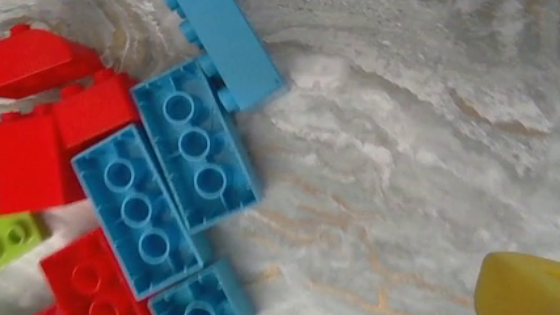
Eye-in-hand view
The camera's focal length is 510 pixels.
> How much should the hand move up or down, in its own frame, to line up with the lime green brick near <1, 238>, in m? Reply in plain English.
The up/down move of the end effector in its own frame that lines it up with the lime green brick near <1, 238> is 0.090 meters down.
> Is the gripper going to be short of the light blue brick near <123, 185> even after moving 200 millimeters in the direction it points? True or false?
False
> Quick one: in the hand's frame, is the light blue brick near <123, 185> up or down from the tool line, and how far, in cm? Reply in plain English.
The gripper's vertical error to the light blue brick near <123, 185>, expressed in its own frame, is 5.6 centimeters down.
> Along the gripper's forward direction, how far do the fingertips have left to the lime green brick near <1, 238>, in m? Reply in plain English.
The axial distance from the jaws to the lime green brick near <1, 238> is 0.113 meters.
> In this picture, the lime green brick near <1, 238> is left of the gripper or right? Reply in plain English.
To reach the lime green brick near <1, 238>, the hand has to go left.
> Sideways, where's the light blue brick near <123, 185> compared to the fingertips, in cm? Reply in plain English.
The sideways correction needed to align the end effector with the light blue brick near <123, 185> is 4.1 centimeters to the left.
